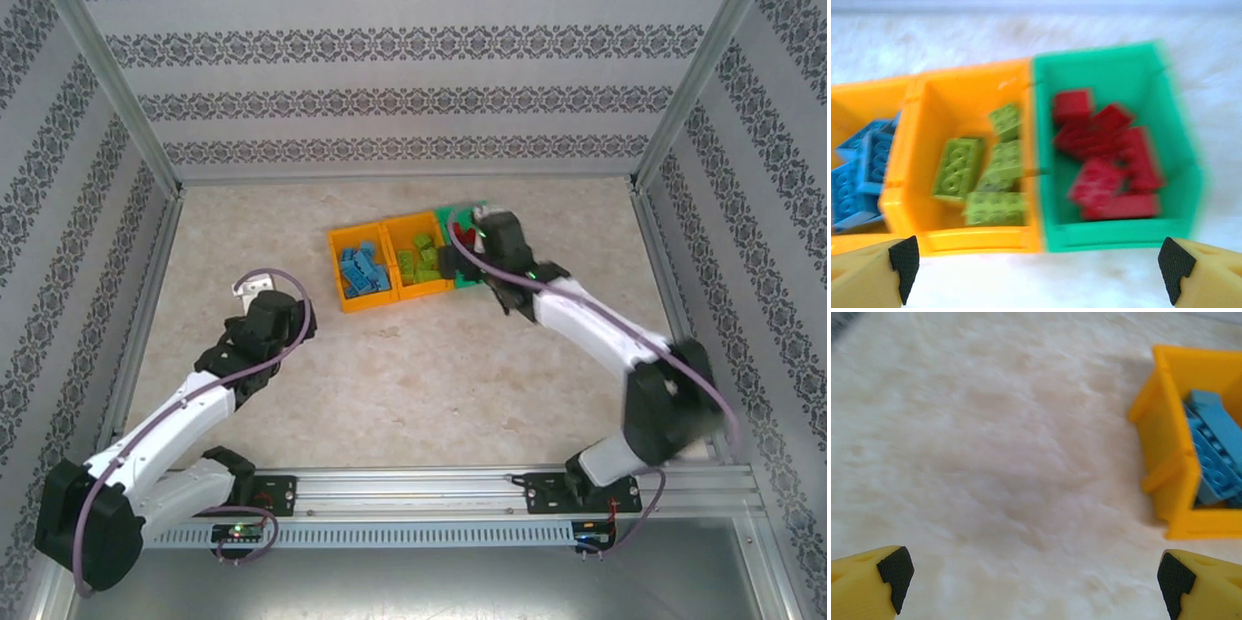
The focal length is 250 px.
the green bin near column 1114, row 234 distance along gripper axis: 8.8 cm
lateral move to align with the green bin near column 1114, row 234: right: 6.3 cm
